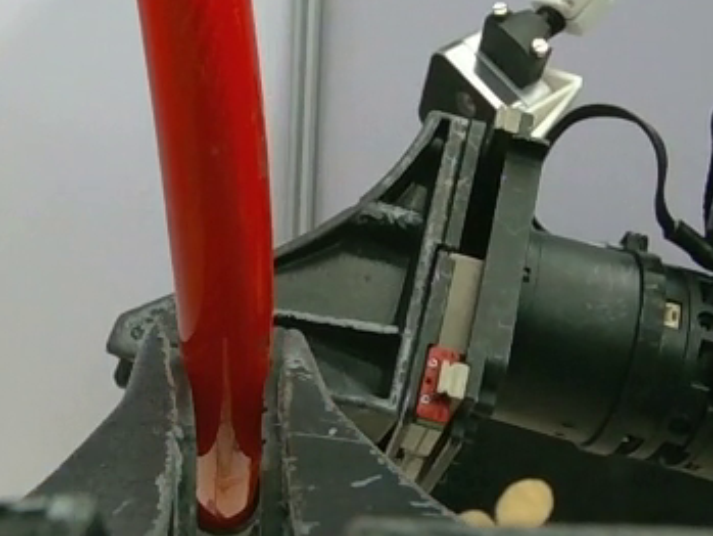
Q: Compute the depth of the spot at pixel (652, 428) in camera coordinates.
a: 40.4 cm b: 25.0 cm
A: b: 25.0 cm
Q: From this vantage point, how far off is the spot at pixel (235, 234)?
a: 5.2 cm b: 21.2 cm c: 10.5 cm d: 2.6 cm
A: c: 10.5 cm
Q: Distance from camera: which is greater, the spot at pixel (56, 13) or the spot at pixel (462, 15)?
a: the spot at pixel (462, 15) b: the spot at pixel (56, 13)
A: a: the spot at pixel (462, 15)
Q: Find the distance between the spot at pixel (137, 148) and the camera.
a: 83.6 cm b: 54.3 cm
A: a: 83.6 cm
Q: Distance of the spot at pixel (289, 224) from the lens?
a: 48.1 cm b: 22.4 cm c: 103.5 cm d: 10.4 cm
A: c: 103.5 cm
Q: what is distance of the spot at pixel (470, 426) to the camera
a: 34.0 cm b: 16.6 cm c: 48.8 cm d: 23.7 cm
A: d: 23.7 cm
Q: Estimate, in the real 3D scene, the distance from the spot at pixel (462, 15) to the spot at pixel (652, 428).
a: 149.1 cm b: 74.2 cm
A: b: 74.2 cm
